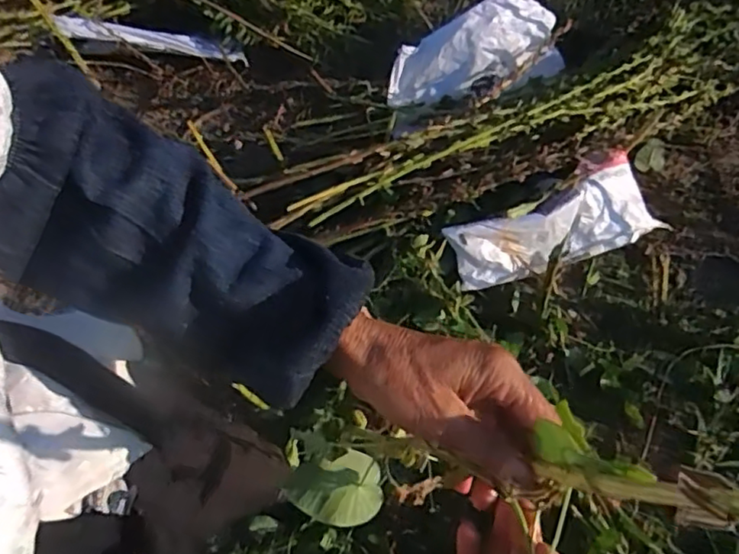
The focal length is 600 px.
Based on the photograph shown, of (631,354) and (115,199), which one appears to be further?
(631,354)

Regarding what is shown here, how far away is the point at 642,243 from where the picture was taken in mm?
1332

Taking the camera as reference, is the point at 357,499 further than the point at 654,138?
No

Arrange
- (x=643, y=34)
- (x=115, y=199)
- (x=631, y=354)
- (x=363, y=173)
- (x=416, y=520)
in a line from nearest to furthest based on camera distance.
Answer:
(x=115, y=199)
(x=416, y=520)
(x=631, y=354)
(x=363, y=173)
(x=643, y=34)

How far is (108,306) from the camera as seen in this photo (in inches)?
13.75

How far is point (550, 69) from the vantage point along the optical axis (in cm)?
155.3

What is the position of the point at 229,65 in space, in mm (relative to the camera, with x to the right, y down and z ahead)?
(-392, -593, 1687)

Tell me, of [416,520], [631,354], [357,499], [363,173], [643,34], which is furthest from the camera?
[643,34]

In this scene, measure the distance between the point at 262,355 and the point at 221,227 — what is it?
77mm

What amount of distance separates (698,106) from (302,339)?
4.838ft

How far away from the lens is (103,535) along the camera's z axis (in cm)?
37.9

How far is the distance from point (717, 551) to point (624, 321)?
0.45 m

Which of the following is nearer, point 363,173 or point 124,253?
point 124,253

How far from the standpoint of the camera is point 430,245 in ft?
4.22

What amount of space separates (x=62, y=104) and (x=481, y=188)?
3.573 ft

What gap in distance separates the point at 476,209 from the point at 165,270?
41.46 inches

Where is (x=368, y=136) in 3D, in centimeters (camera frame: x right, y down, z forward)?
(-0.3, -35.1, 151.2)

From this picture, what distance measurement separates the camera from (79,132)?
30.4cm

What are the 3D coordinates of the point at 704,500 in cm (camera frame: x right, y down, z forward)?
(13.0, 8.7, 23.4)

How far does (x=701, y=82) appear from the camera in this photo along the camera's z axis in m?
1.47

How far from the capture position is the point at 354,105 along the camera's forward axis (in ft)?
5.12

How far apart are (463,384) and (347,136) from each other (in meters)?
1.28

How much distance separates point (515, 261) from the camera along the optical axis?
1.31 meters
